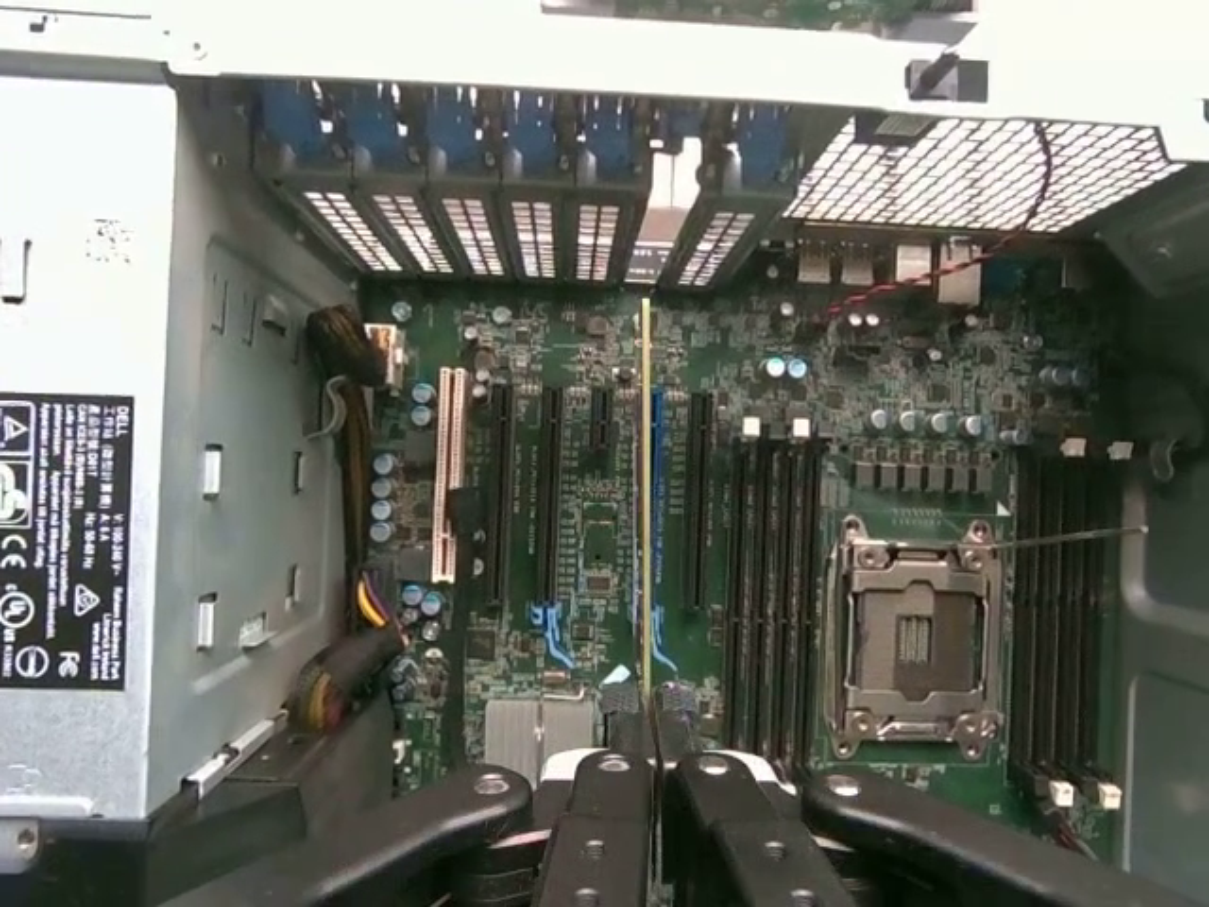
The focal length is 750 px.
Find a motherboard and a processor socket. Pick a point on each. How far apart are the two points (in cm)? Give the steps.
Motherboard: at (858, 462), depth ~ 31.5 cm
Processor socket: at (913, 605), depth ~ 31.2 cm
Gap in the image plane ~ 6.5 cm
Depth gap = 31.5 - 31.2 = 0.3 cm
Straight-line distance = sqrt(gap in the image plane**2 + depth gap**2) = sqrt(6.5**2 + 0.3**2) = 6.5 cm
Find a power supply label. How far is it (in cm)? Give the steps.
Location: (65, 444)
Opposite edges: (67, 395), (67, 688)
Size in pixels = 688 - 395 = 293 px
Real size ~ 6.4 cm
Distance from the camera = focal length * real size / size in pixels = 750 * 6.4 / 293 = 16.4 cm
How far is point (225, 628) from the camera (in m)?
0.198
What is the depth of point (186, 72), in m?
0.158
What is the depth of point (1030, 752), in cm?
31.4
